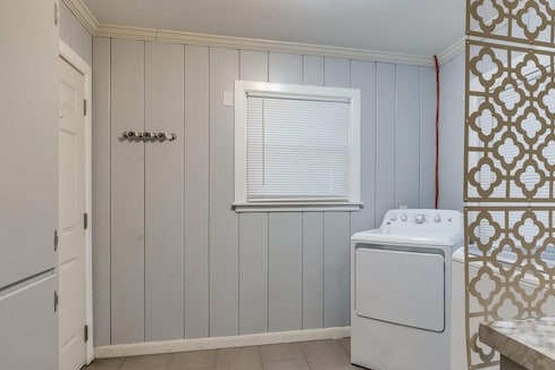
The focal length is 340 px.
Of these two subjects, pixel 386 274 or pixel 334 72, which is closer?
pixel 386 274

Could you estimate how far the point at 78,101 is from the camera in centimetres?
249

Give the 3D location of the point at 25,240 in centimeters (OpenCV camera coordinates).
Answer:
(-82, 18, 117)

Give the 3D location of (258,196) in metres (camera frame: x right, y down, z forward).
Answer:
(-0.15, 0.10, 2.86)

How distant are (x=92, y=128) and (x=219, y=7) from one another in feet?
4.17

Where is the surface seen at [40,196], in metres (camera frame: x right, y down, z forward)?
(-0.83, 0.04, 1.27)

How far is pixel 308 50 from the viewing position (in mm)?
2916

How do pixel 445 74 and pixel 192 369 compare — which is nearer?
pixel 192 369

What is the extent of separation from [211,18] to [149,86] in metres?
0.70

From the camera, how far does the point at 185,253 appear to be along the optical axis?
2744 mm

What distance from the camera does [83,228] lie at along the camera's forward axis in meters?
2.52

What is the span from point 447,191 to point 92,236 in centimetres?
288

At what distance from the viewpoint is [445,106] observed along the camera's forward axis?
300cm

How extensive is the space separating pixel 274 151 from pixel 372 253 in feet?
3.80

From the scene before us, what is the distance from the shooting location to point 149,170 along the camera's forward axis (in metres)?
2.72

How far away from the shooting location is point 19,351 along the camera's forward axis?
112cm

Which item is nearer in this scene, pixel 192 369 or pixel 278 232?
pixel 192 369

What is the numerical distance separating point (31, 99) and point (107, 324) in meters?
1.99

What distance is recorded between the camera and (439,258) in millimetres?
2066

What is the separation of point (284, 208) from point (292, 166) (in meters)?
0.36

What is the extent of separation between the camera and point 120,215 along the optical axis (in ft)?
8.79
